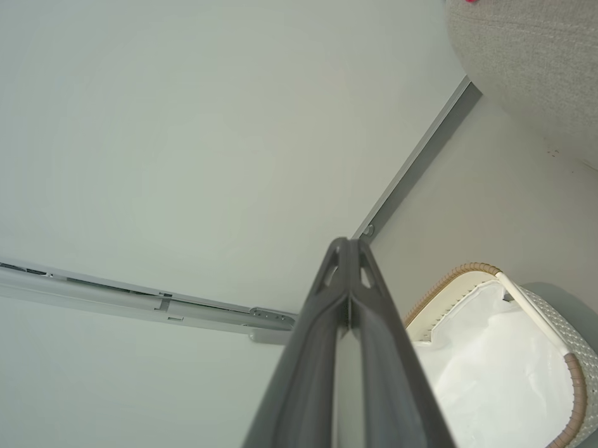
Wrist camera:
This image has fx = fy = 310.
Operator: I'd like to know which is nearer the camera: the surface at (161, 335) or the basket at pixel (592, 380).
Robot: I'd say the basket at pixel (592, 380).
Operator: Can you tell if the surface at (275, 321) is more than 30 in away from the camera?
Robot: yes
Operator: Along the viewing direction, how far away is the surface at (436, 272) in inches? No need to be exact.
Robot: Approximately 25 in.
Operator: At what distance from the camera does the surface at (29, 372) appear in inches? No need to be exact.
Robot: The camera is 25 in from the surface at (29, 372).
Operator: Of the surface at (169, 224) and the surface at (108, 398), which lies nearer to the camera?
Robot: the surface at (108, 398)
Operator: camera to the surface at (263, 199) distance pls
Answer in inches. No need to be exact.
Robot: I'd estimate 30 in.
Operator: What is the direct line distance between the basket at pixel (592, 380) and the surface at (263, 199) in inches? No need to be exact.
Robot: Approximately 26 in.
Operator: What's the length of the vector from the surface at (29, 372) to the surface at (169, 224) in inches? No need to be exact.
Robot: Around 15 in.
